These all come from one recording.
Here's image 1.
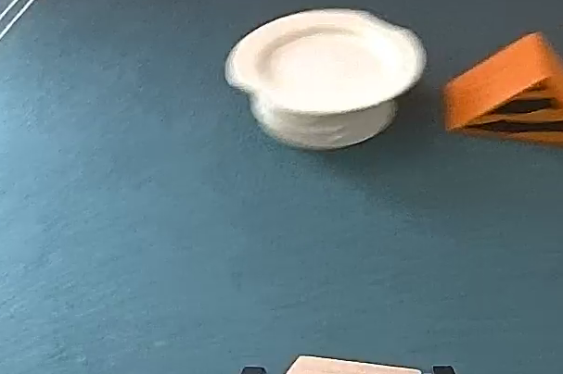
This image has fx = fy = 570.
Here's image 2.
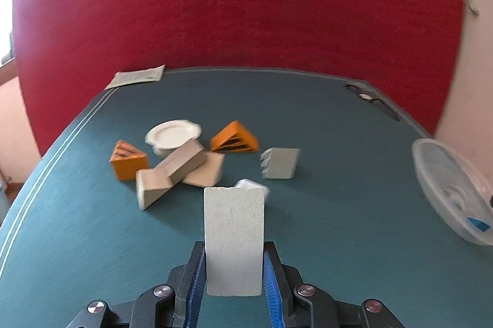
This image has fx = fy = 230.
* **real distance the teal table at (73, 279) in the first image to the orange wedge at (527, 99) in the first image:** 6 inches
